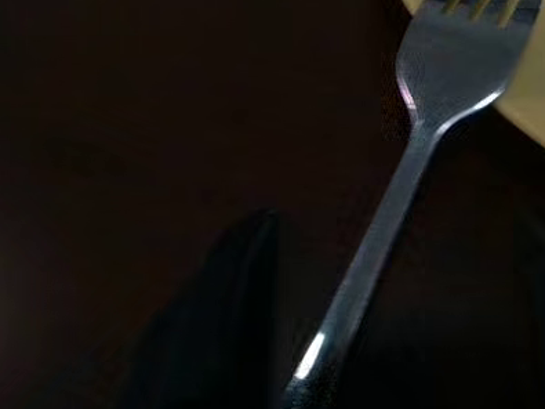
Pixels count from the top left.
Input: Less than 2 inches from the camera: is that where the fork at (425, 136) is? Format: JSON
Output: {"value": false}
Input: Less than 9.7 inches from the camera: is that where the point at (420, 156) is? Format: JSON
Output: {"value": true}
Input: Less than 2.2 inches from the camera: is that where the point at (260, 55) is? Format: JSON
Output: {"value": false}
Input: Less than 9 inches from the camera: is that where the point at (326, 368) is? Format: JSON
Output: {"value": true}
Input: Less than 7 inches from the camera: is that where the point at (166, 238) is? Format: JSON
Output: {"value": true}
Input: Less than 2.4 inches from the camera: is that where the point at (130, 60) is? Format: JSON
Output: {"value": false}
